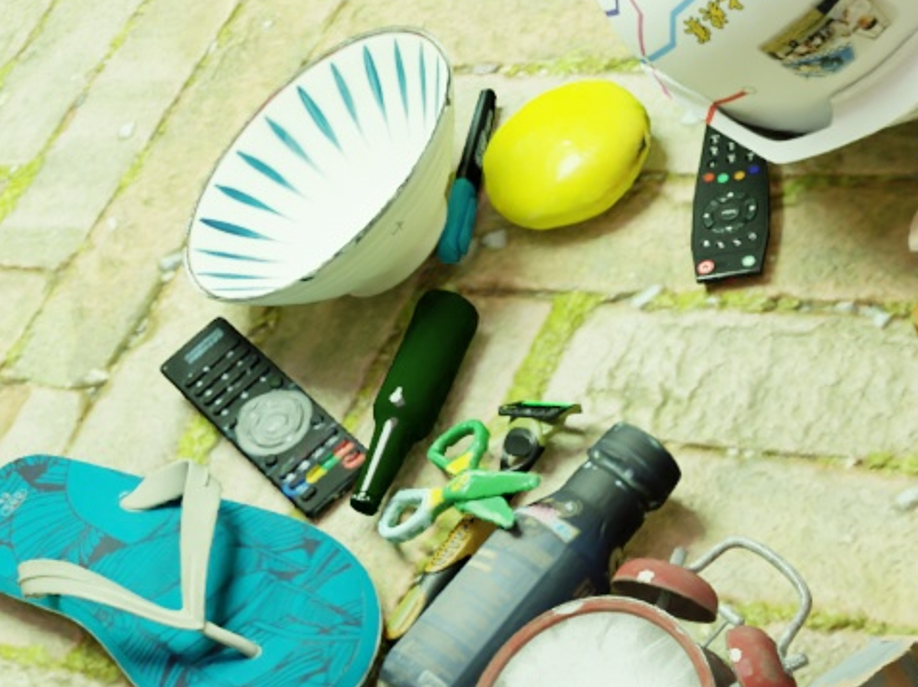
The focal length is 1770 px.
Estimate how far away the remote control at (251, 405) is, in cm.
90.1
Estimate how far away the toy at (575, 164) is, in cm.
92.1
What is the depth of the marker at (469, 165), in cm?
95.3
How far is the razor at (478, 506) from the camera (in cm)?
81.4
